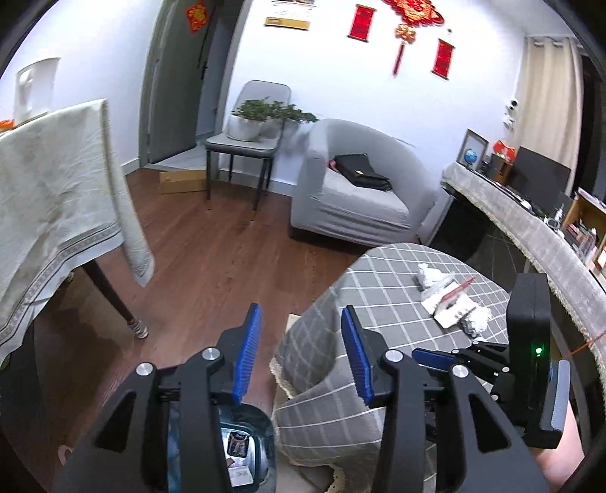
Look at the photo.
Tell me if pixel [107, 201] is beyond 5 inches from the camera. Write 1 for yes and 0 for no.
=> 1
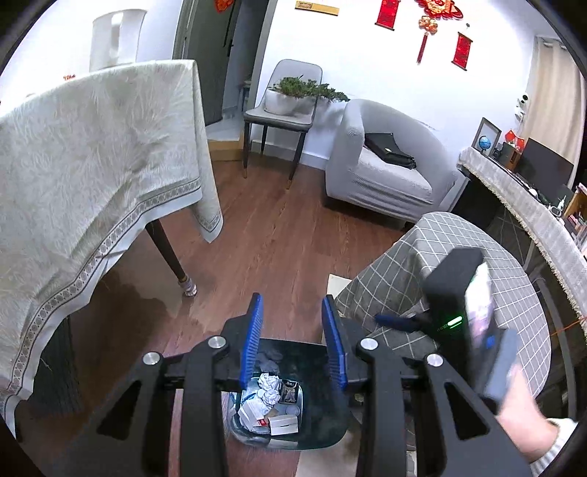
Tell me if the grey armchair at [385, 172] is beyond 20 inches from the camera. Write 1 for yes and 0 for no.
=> 1
